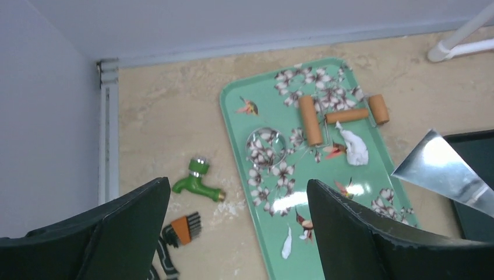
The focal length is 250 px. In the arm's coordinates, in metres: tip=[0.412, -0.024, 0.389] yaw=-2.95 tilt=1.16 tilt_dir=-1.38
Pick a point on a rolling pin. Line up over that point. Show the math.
Rolling pin: pixel (306, 101)
Spot straight below the gripper: (246, 212)
Error right in the image ~ 0.126 m
Error up in the image ~ 0.223 m
Image right, in the arm's axes = (cos(yaw), sin(yaw)) = (cos(-2.95), sin(-2.95)) = (-0.982, -0.190)
Image up, in the arm's axes = (-sin(yaw), cos(yaw)) = (0.190, -0.982)
Move = error right * image right + error up * image up = 0.126 * (-0.982, -0.190) + 0.223 * (0.190, -0.982) = (-0.081, -0.243) m
New position = tip + move = (0.412, -0.024) + (-0.081, -0.243) = (0.331, -0.267) m
Distance to move = sqrt((-0.081)**2 + (-0.243)**2) = 0.256 m
Lined up already (within 0.02 m)? 0.256 >= 0.02, so no
